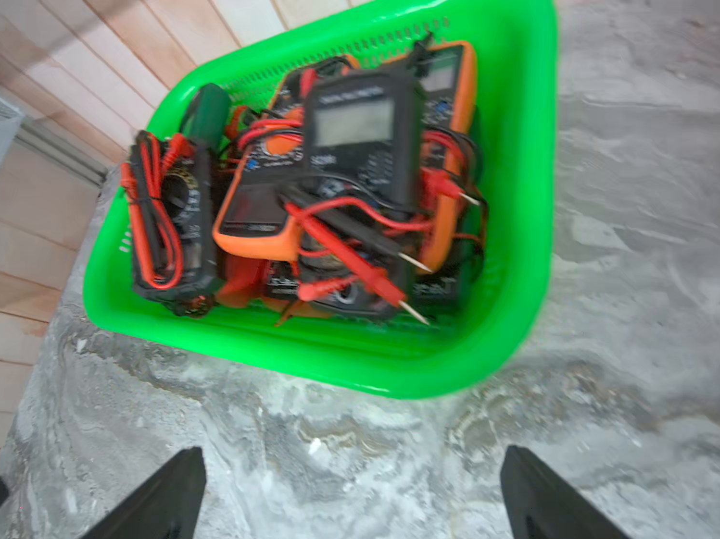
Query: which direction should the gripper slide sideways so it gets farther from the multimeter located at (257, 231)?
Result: right
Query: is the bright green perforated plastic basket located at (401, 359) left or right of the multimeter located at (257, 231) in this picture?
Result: right
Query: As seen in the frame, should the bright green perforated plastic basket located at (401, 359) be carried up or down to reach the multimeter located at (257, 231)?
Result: up
